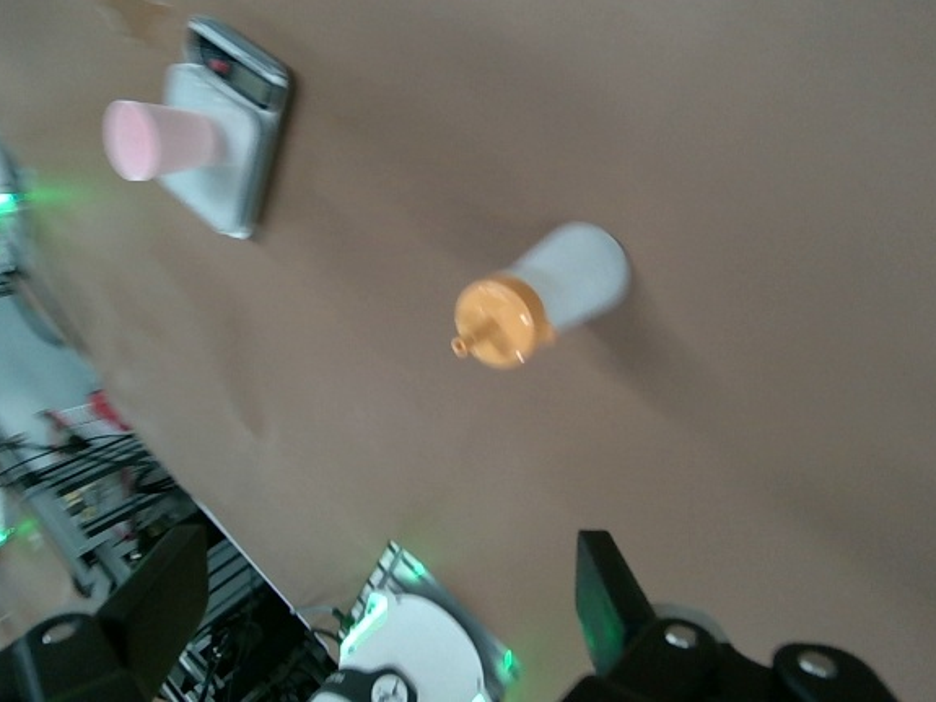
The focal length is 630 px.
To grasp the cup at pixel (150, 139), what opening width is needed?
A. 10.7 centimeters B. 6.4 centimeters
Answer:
B
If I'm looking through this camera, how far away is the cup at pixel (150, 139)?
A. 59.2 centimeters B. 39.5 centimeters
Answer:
A
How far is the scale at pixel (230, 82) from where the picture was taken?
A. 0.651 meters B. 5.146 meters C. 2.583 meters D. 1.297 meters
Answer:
A
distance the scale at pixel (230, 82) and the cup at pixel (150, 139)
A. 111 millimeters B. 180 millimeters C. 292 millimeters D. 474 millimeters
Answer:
A
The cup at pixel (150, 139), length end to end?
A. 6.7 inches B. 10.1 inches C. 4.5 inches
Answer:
C
